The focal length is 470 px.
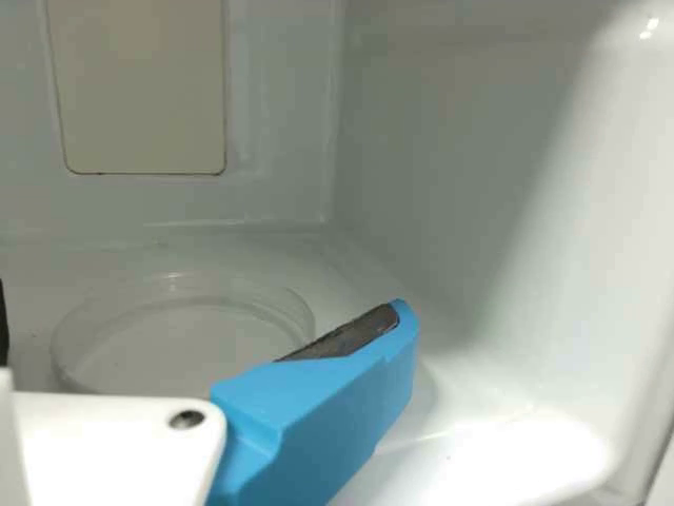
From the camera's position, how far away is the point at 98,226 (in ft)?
1.082

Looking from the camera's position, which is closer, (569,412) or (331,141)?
(569,412)

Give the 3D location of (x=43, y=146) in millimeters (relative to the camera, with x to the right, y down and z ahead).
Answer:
(-186, -67, 303)

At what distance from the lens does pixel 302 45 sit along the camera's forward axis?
320mm

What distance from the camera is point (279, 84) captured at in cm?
32.5

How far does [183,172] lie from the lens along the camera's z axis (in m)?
0.331

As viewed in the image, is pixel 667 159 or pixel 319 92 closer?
pixel 667 159

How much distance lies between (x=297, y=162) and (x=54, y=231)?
171mm

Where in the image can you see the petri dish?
(185, 333)

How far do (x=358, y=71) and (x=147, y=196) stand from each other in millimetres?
167

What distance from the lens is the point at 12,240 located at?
31.2 centimetres

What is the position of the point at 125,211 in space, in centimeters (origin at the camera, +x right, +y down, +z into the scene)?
(-14.6, -2.8, 33.1)

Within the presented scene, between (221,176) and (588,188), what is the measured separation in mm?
248

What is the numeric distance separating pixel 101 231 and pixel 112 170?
0.144 ft

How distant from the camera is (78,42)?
28.7 cm

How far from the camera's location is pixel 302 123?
337mm

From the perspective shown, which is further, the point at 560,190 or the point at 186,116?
the point at 186,116

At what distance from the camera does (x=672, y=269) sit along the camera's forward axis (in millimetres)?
130
